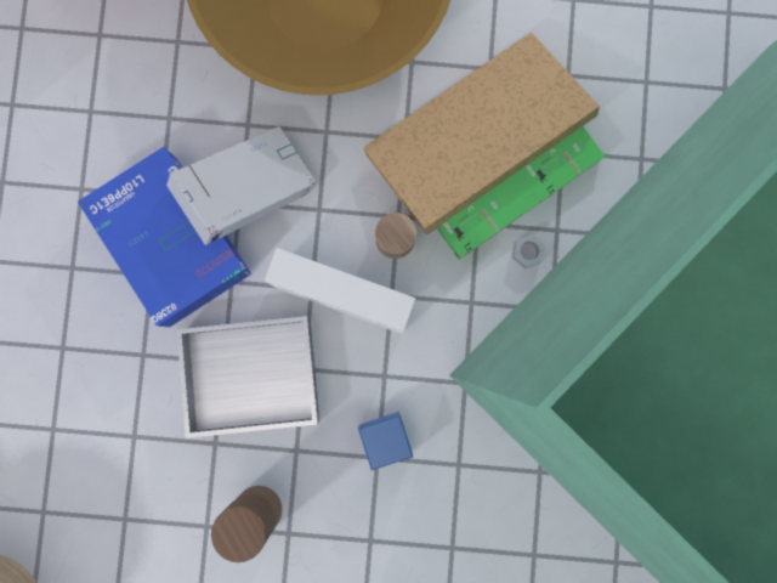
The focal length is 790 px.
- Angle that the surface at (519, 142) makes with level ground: 15 degrees
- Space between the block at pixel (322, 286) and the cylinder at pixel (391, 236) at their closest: 2.4 centimetres
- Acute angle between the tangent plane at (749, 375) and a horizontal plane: 0 degrees
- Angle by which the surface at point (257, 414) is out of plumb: 90 degrees
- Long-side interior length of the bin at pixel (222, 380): 7.8 centimetres
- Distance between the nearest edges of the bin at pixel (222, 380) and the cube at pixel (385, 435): 2.6 centimetres
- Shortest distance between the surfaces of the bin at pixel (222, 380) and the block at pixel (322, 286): 1.1 centimetres
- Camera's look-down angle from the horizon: 86 degrees
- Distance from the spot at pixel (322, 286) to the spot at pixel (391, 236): 6.2 centimetres
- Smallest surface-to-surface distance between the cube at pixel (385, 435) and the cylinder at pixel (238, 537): 6.4 centimetres
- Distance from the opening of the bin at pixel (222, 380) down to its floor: 2.0 centimetres
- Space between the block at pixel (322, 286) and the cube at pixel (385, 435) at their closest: 5.1 centimetres
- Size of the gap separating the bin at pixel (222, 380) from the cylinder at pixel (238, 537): 3.7 centimetres
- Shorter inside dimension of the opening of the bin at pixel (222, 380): 6.3 centimetres
